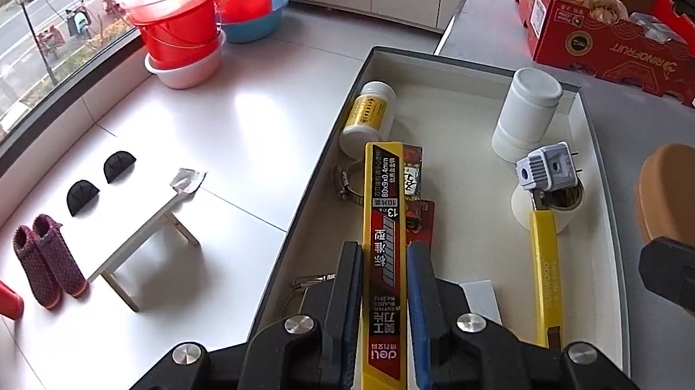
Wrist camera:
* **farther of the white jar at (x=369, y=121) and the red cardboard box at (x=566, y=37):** red cardboard box
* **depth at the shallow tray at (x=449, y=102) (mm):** 334
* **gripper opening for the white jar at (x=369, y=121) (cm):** 3.2
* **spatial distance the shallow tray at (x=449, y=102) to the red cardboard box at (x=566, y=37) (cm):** 17.7
